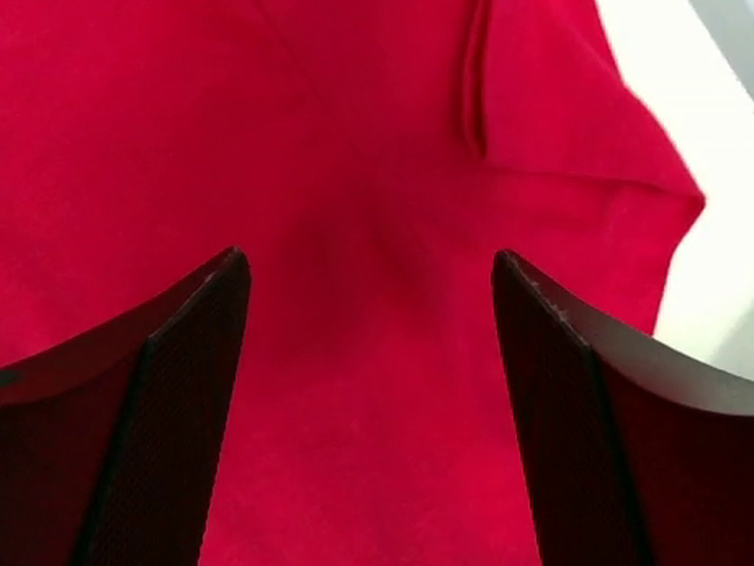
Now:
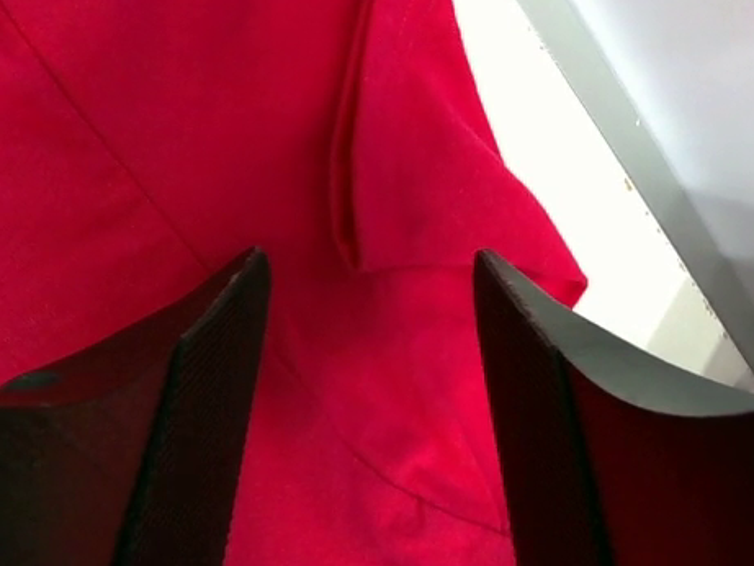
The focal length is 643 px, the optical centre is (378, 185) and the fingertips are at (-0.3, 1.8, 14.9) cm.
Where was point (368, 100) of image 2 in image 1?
[497, 17]
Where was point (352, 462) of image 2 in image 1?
[478, 351]
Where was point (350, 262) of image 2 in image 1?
[479, 157]
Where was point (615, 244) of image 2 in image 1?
[740, 172]
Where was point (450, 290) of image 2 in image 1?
[571, 197]
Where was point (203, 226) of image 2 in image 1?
[354, 115]
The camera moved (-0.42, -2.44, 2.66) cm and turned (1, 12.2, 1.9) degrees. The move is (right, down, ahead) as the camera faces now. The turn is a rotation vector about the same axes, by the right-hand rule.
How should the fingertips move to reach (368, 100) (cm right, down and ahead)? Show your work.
Same point in image 1: (497, 17)
Lens distortion: small
Without the rotation = (497, 17) rotated by (-1, -12.2, -1.9) degrees = (353, 30)
Shift in y = 30 - 100 = -70 px
Pixels from centre = 30 - 185 = -155 px
Depth = (focal length · move down - pixels from centre · move ahead) / shift = (643 · (-2.44) - (-155) · 2.66) / (-70) = (-1568.92 - (-412.3)) / (-70) = -1156.62 / (-70) = 16.5 cm
Right of the camera = (x - centre x) · depth / focal length = (368 - 378) · 16.5 / 643 = -0.3 cm
Down from the camera = (y - centre y) · depth / focal length = (100 - 185) · 16.5 / 643 = -2.2 cm
Offset = (right, down, depth) - fingertips = (-0.3, -2.2, 16.5) - (-0.3, 1.8, 14.9) = (0.0, -4.0, 1.6) cm
Would closing now pinch that exact spot? no
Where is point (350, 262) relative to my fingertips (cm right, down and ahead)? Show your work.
Same point in image 1: (479, 157)
Lens distortion: small
Without the rotation = (479, 157) rotated by (-1, -12.2, -1.9) degrees = (340, 167)
Shift in y = 167 - 262 = -95 px
Pixels from centre = 167 - 185 = -18 px
Depth = (focal length · move down - pixels from centre · move ahead) / shift = (643 · (-2.44) - (-18) · 2.66) / (-95) = (-1568.92 - (-47.88)) / (-95) = -1521.04 / (-95) = 16.0 cm
Right of the camera = (x - centre x) · depth / focal length = (350 - 378) · 16.0 / 643 = -0.7 cm
Down from the camera = (y - centre y) · depth / focal length = (262 - 185) · 16.0 / 643 = 1.9 cm
Offset = (right, down, depth) - fingertips = (-0.7, 1.9, 16.0) - (-0.3, 1.8, 14.9) = (-0.4, 0.1, 1.1) cm
Would closing now pinch that exact spot? maybe
